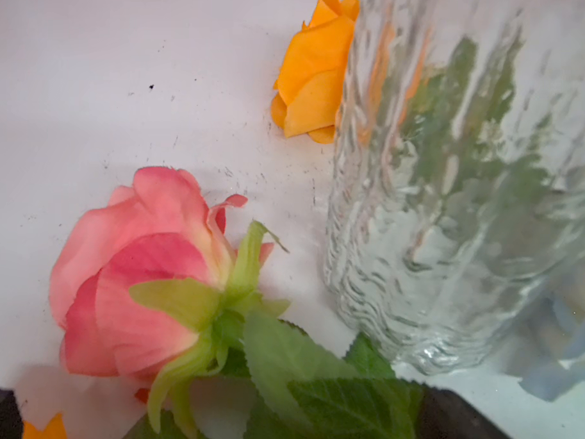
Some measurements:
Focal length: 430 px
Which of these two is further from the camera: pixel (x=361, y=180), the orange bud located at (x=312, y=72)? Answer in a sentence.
Given pixel (x=361, y=180) and the orange bud located at (x=312, y=72), the farther one from the lens is the orange bud located at (x=312, y=72).
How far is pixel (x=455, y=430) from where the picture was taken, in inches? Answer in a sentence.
From where the picture was taken, pixel (x=455, y=430) is about 3.6 in away.
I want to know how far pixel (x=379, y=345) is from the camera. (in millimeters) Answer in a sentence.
Looking through the camera, pixel (x=379, y=345) is about 177 mm away.
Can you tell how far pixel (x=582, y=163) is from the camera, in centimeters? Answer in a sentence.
Seen from the camera, pixel (x=582, y=163) lies at a depth of 9.0 cm.
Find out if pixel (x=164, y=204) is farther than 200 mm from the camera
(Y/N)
N.
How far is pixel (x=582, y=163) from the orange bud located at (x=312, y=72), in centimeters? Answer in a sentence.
The actual distance between pixel (x=582, y=163) and the orange bud located at (x=312, y=72) is close to 14.7 cm.
